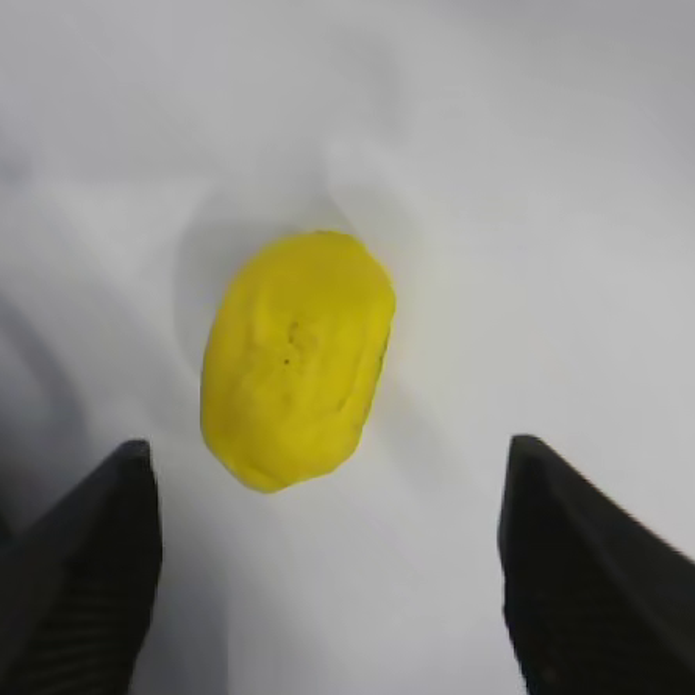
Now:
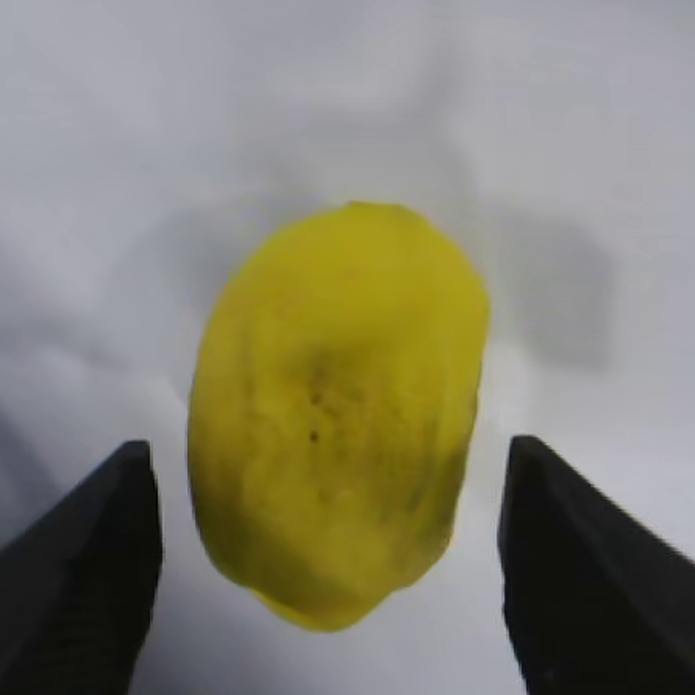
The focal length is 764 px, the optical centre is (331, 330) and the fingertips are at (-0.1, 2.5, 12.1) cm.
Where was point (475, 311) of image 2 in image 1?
[387, 300]
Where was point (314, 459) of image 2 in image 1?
[285, 375]
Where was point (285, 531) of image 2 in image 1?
[260, 417]
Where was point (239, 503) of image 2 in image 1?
[233, 397]
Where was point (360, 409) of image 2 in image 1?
[315, 347]
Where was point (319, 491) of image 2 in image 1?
[285, 394]
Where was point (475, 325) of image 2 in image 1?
[387, 307]
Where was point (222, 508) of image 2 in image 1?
[221, 399]
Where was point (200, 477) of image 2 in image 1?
[210, 375]
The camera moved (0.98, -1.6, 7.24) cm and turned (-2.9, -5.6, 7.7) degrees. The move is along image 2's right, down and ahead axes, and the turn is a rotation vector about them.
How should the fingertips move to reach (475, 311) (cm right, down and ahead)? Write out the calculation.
Same point in image 1: (387, 300)
Lens distortion: small
With the camera's turn undone = (387, 300) rotated by (2.9, 5.6, -7.7) degrees = (456, 248)
Parallax in y = 248 − 311 = -63 px
Pixels from centre = 248 − 330 = -82 px
Depth = (focal length × move down − pixels from centre × move ahead) ÷ parallax = (764 × (-1.6) − (-82) × 7.24) ÷ (-63) = (-1222.4 − (-593.68)) ÷ (-63) = -628.72 ÷ (-63) = 10.0 cm
Right of the camera = (x − centre x) × depth ÷ focal length = (475 − 331) × 10.0 ÷ 764 = 1.9 cm
Down from the camera = (y − centre y) × depth ÷ focal length = (311 − 330) × 10.0 ÷ 764 = -0.2 cm
From the fingertips = (right, down, depth) − fingertips = (1.9, -0.2, 10.0) − (-0.1, 2.5, 12.1) = (2.0, -2.7, -2.1) cm
Would closing now pinch that exact spot? no
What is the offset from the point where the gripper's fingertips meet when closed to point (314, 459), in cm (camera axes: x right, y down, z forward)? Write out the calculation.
Same point in image 1: (285, 375)
Lens distortion: small
With the camera's turn undone = (285, 375) rotated by (2.9, 5.6, -7.7) degrees = (363, 337)
Parallax in y = 337 − 459 = -122 px
Pixels from centre = 337 − 330 = 7 px
Depth = (focal length × move down − pixels from centre × move ahead) ÷ parallax = (764 × (-1.6) − 7 × 7.24) ÷ (-122) = (-1222.4 − 50.68) ÷ (-122) = -1273.08 ÷ (-122) = 10.4 cm
Right of the camera = (x − centre x) × depth ÷ focal length = (314 − 331) × 10.4 ÷ 764 = -0.2 cm
Down from the camera = (y − centre y) × depth ÷ focal length = (459 − 330) × 10.4 ÷ 764 = 1.8 cm
From the fingertips = (right, down, depth) − fingertips = (-0.2, 1.8, 10.4) − (-0.1, 2.5, 12.1) = (-0.1, -0.7, -1.7) cm
Would closing now pinch that exact spot? maybe
